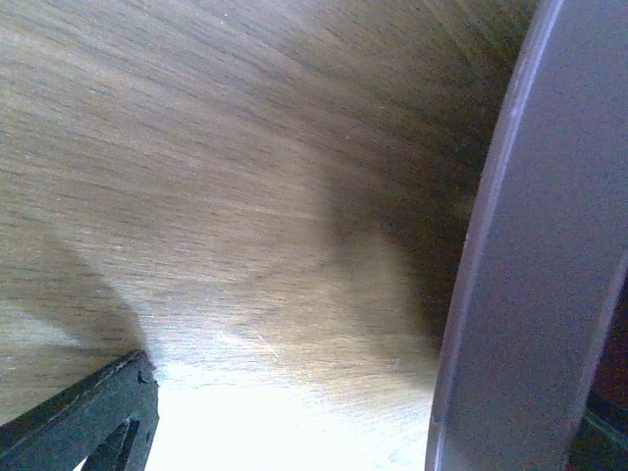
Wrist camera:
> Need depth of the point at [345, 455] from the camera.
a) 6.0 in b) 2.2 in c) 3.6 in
a)
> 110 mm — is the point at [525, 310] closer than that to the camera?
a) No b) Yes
b)
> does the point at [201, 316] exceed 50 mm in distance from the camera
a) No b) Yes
b)
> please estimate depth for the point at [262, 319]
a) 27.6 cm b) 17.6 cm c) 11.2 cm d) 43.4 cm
c)
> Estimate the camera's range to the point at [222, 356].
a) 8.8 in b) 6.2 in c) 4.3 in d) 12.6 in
c)
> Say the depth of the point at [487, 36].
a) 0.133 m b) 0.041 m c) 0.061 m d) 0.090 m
a)
